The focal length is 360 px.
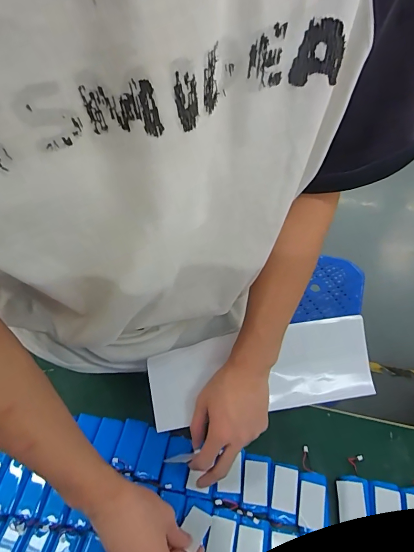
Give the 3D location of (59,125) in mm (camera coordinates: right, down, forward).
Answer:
(-78, -80, 189)

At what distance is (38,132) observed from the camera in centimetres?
18.7

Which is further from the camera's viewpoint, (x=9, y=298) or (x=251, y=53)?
(x=9, y=298)

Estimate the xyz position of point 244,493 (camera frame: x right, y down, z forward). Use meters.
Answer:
(0.049, 0.282, 0.465)

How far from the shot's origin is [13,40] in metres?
0.153

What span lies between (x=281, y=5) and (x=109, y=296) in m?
0.250

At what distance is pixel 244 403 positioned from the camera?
0.416m

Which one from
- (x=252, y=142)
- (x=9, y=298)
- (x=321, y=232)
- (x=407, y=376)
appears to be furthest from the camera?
(x=407, y=376)

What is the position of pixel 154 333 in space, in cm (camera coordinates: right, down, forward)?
(-6.6, 7.2, 44.8)

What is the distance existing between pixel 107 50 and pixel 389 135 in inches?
9.78

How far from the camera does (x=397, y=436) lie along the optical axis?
51.2 cm

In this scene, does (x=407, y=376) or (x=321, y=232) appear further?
(x=407, y=376)

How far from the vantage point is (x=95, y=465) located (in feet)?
1.203

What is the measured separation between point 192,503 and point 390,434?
294mm

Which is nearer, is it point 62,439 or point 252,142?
point 252,142

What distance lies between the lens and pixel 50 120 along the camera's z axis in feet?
0.609

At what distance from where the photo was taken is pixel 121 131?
7.72 inches

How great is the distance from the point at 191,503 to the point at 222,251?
34.3cm

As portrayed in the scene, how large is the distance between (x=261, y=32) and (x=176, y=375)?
0.393 m

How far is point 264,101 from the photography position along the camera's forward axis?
0.230 m

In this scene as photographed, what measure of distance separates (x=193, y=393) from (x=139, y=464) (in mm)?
131

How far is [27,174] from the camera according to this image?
202 millimetres

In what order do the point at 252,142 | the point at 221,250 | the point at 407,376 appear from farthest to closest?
the point at 407,376
the point at 221,250
the point at 252,142
